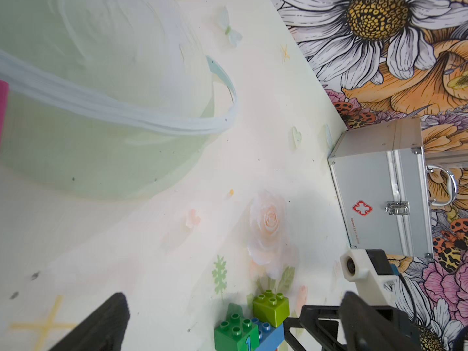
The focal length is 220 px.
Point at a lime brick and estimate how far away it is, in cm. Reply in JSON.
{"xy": [270, 304], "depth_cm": 25.5}
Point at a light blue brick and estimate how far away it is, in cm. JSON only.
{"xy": [272, 335], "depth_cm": 24.0}
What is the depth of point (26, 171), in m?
0.13
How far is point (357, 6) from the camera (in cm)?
36.0
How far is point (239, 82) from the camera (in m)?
0.28
